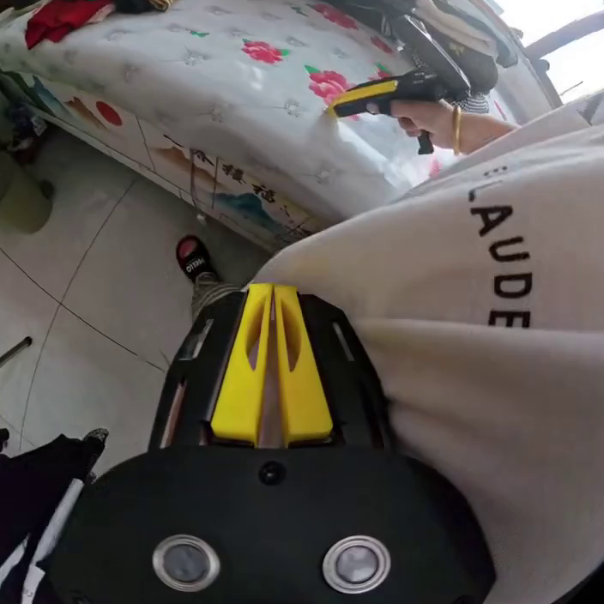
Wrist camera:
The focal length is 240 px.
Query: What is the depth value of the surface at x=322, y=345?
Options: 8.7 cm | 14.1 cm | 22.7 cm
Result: 8.7 cm
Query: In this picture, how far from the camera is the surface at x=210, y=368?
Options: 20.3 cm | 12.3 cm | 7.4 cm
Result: 7.4 cm
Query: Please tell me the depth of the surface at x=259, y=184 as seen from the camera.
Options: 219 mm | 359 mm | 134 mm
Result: 359 mm
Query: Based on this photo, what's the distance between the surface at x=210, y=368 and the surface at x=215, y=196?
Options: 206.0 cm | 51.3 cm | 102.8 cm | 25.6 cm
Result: 51.3 cm
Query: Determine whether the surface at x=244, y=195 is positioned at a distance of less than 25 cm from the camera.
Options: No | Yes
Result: No
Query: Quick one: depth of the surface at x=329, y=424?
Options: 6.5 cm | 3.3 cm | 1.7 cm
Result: 6.5 cm
